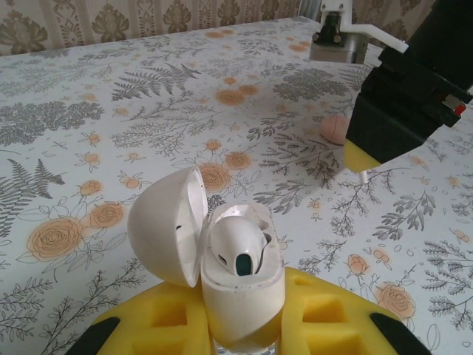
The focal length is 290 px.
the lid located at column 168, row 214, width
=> The real-world width of the lid located at column 168, row 214 is close to 2 centimeters.
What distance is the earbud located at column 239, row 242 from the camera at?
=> The camera sees the earbud located at column 239, row 242 at a depth of 6 centimeters.
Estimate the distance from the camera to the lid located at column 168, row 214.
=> From the lens, the lid located at column 168, row 214 is about 6 centimeters away.
